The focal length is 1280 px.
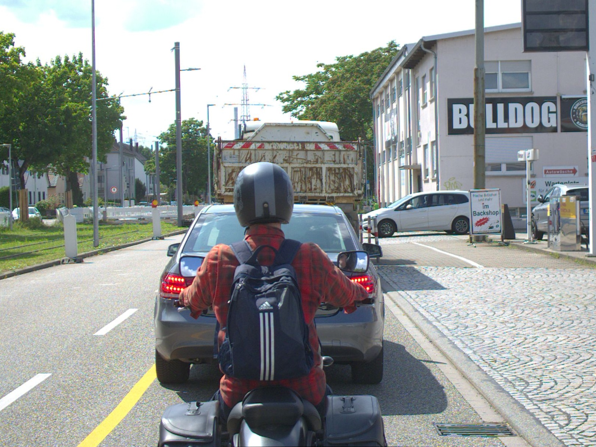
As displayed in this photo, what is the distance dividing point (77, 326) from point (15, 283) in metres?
8.38

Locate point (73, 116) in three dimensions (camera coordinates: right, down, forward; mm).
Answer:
(-12989, -6162, 74077)

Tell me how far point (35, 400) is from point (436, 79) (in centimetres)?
4721

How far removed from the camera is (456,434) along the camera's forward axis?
333 inches

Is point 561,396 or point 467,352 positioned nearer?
point 561,396

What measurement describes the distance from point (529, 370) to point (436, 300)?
7435 millimetres

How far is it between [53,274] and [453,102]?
2626cm

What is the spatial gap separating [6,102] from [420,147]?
20.2m

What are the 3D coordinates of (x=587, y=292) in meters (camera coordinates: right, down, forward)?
(4.12, 0.97, 18.13)

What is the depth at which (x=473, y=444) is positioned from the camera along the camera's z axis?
26.4 ft

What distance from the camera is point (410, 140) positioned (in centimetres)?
6798

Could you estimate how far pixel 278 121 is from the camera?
2818 cm

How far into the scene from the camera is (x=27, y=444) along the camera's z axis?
8.07 meters

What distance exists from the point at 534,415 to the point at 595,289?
33.7 ft

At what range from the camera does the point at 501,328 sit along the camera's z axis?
14408 mm

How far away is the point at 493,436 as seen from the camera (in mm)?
8437

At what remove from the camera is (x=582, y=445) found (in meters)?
7.77

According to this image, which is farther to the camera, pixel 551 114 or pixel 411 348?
pixel 551 114

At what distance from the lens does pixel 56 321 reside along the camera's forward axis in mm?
15952

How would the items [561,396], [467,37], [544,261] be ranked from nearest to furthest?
[561,396] → [544,261] → [467,37]

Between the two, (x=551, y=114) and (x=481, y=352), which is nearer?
(x=481, y=352)

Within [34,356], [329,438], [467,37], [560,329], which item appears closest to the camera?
[329,438]

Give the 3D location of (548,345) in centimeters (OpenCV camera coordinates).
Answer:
(250, 120, 1269)
